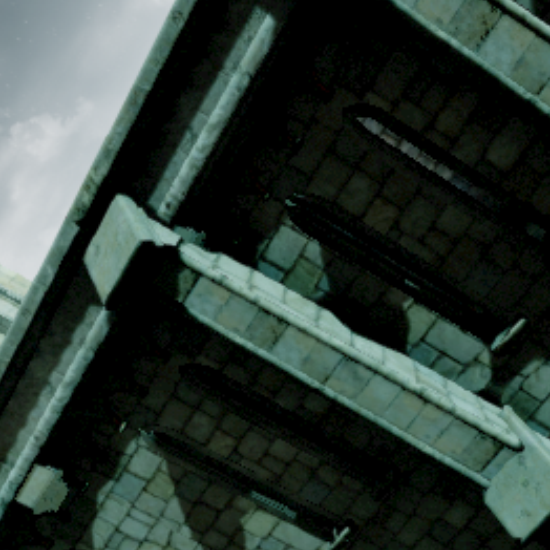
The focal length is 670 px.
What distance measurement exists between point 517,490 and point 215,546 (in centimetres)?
356

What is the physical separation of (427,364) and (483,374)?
1.94ft

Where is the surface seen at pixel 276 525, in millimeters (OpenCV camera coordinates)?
(51, 2866, 7764)

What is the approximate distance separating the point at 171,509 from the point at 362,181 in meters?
4.37

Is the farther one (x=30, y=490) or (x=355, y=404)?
(x=30, y=490)

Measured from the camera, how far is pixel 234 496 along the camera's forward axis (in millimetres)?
7657

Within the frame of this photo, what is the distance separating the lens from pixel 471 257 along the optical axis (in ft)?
20.6

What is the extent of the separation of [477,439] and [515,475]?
51 cm

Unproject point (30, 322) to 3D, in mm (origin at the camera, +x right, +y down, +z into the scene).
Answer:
(-2301, 445, 6610)

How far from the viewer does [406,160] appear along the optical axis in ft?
19.8

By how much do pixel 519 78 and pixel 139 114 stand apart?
3.14m

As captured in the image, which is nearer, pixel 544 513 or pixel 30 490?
pixel 544 513

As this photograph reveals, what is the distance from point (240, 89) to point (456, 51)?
1797 mm

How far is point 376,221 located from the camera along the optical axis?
20.5 ft

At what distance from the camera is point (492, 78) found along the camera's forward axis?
17.0ft

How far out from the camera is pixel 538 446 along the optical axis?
21.0 ft

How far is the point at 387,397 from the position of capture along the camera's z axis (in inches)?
253

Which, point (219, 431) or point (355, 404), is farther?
point (219, 431)

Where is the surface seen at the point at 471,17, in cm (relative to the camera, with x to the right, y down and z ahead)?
(154, -199, 506)

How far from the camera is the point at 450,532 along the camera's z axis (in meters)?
7.51

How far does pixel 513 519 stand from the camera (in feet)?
21.2
